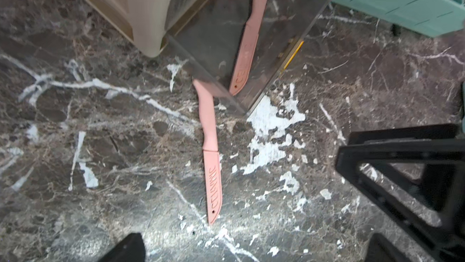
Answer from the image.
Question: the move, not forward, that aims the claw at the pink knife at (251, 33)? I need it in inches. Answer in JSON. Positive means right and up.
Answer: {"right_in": -0.1, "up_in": 1.4}

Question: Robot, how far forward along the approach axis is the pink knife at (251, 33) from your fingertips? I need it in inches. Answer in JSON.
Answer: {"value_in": 9.8}

